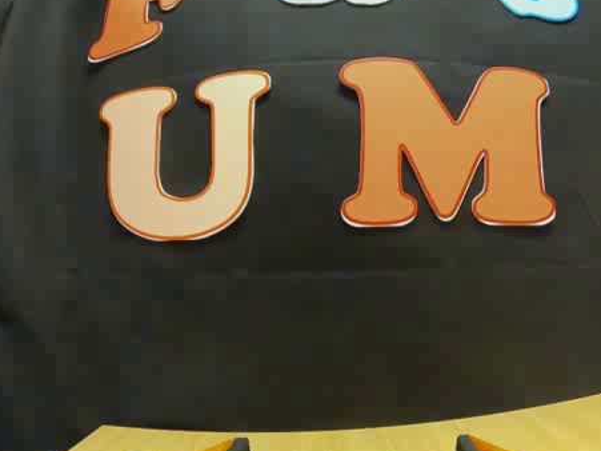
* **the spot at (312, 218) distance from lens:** 0.765 meters
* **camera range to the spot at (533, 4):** 0.768 meters
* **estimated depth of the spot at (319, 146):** 0.768 meters
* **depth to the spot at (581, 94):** 0.743 meters
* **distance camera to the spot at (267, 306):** 0.756 meters
